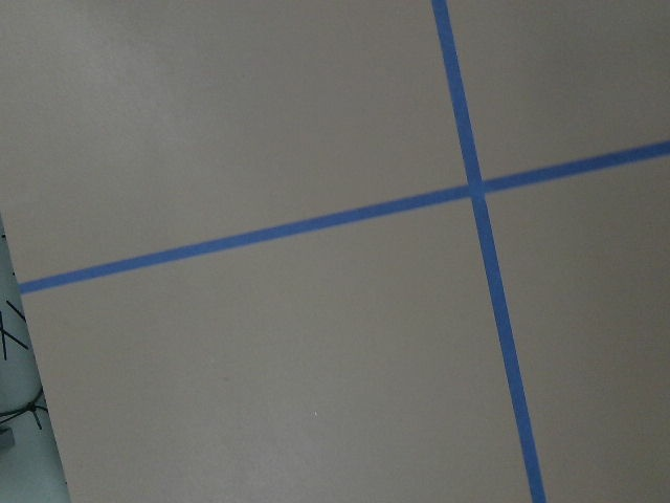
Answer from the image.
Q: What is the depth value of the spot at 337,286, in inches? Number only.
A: 14.8
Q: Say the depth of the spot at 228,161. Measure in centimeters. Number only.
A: 38.2
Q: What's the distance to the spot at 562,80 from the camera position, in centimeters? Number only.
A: 33.6
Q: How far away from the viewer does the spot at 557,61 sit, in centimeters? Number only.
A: 33.5
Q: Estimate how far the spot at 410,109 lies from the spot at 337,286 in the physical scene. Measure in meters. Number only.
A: 0.142
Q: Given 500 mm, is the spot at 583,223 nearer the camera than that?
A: Yep.
